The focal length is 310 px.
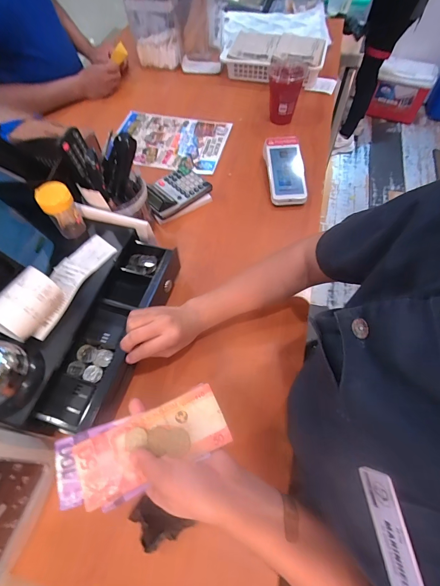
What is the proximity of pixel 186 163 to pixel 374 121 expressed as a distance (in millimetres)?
2100

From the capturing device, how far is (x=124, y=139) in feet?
1.81

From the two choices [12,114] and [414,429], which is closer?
[414,429]

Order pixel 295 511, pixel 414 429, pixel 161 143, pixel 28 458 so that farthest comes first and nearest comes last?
1. pixel 161 143
2. pixel 28 458
3. pixel 295 511
4. pixel 414 429

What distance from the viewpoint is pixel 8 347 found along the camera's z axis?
0.38 m

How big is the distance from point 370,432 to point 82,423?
36.2 cm

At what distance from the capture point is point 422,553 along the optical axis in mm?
188

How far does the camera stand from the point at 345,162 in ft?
6.67

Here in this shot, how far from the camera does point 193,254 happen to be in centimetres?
60.8

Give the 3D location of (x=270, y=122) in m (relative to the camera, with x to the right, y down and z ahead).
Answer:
(0.131, -0.443, 0.803)

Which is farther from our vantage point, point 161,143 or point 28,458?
point 161,143

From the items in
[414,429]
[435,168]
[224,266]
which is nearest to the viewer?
[414,429]

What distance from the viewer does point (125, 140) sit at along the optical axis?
55.5cm

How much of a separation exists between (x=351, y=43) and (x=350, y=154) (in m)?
0.92

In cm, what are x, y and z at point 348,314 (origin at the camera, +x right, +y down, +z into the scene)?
(11.4, 1.9, 27.4)

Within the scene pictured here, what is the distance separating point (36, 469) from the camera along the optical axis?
38.5cm

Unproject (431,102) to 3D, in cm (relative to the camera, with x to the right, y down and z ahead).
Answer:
(148.6, -133.9, 217.7)

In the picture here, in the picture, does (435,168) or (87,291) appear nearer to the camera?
(87,291)

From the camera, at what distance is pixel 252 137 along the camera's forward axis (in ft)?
2.62

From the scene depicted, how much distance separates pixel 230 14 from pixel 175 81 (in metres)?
0.39

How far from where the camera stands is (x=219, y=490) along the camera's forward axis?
283 millimetres

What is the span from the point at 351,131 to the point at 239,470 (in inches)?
88.95

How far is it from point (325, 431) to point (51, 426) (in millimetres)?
334
